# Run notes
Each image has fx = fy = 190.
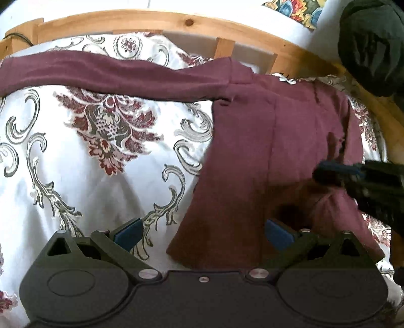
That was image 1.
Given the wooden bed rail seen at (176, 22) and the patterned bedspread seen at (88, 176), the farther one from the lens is the wooden bed rail.
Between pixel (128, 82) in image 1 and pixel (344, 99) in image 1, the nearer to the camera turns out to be pixel (128, 82) in image 1.
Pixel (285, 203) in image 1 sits 26.3 centimeters from the camera.
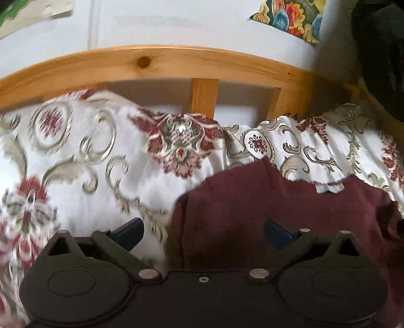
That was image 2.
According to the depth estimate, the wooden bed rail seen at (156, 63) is 24.4 centimeters from the camera.
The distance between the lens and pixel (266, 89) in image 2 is 35.8 centimeters.
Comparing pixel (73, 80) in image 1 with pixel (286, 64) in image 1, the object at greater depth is pixel (286, 64) in image 1.
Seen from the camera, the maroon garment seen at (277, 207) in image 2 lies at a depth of 20.9 centimeters.
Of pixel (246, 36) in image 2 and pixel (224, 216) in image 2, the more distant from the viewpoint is pixel (246, 36) in image 2.
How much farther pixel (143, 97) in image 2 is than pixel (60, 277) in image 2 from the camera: 24.2 centimeters.
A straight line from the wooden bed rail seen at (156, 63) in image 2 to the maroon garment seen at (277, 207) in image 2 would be 26.4 centimeters long.
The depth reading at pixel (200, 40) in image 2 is 29.5 centimeters.
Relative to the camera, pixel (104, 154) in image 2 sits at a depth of 21.6 centimeters.
